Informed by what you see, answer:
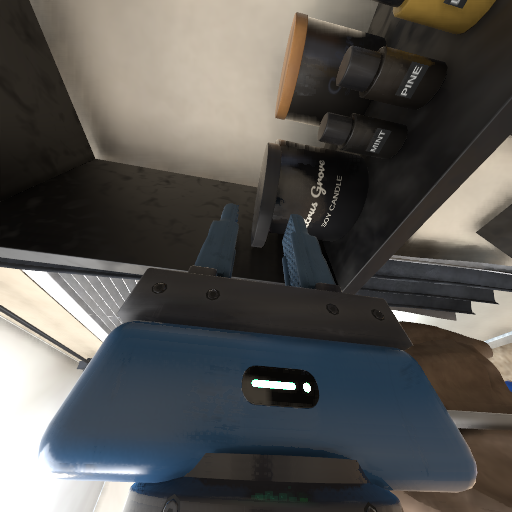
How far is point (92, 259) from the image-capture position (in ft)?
0.586

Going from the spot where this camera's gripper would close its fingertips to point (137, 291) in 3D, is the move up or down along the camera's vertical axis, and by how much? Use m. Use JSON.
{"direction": "down", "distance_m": 0.038}

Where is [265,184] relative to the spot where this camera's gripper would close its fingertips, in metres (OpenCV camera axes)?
(0.003, -0.031, -0.006)

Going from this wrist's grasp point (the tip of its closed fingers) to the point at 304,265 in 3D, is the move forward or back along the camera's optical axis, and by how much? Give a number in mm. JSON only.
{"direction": "back", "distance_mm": 53}

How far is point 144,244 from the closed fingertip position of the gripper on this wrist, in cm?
14.1

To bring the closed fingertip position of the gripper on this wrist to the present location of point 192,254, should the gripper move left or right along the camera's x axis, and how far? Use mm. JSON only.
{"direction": "left", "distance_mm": 77}

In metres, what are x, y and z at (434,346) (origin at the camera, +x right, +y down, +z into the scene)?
(0.528, 0.268, 0.532)

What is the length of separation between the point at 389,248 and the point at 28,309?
1328 mm

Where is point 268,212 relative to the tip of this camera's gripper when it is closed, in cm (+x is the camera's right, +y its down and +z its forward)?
(0.5, -1.0, 0.1)

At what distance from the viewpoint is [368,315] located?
6.6 cm

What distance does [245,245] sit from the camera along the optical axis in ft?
0.755

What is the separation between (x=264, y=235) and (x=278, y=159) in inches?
2.55

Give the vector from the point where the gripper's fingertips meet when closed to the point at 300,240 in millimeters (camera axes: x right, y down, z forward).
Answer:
(24, 17, -35)

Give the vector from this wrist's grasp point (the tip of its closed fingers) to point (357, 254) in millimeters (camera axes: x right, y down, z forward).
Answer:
(98, 25, 32)

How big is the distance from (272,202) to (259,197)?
3.2 centimetres

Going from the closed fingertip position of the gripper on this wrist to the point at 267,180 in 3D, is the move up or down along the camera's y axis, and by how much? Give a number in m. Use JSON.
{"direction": "up", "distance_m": 0.034}

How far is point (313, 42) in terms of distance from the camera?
0.171m

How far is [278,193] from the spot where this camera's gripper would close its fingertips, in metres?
0.044

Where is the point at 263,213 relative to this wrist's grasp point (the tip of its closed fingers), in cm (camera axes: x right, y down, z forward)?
(0.1, -0.9, 0.1)

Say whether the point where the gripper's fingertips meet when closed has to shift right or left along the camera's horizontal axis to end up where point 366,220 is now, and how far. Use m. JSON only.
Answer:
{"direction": "right", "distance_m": 0.104}
